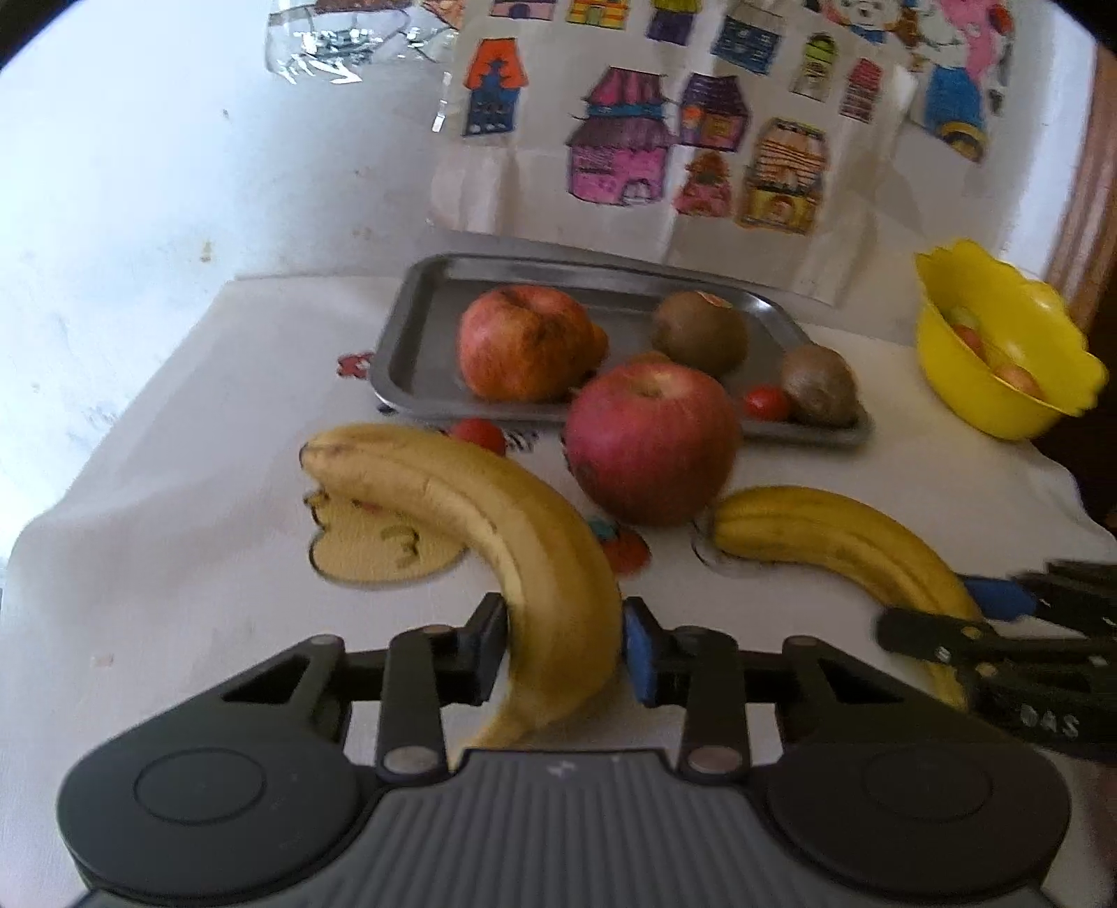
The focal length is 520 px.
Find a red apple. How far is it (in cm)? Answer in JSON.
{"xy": [653, 433], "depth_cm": 18.2}
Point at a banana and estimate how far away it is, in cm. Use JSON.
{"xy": [482, 499], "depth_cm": 16.5}
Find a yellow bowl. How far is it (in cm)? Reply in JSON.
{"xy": [956, 281], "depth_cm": 38.7}
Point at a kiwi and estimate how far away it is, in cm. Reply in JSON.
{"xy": [696, 326], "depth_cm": 28.8}
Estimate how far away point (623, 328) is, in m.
0.352
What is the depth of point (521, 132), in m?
0.314
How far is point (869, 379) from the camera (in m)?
0.372
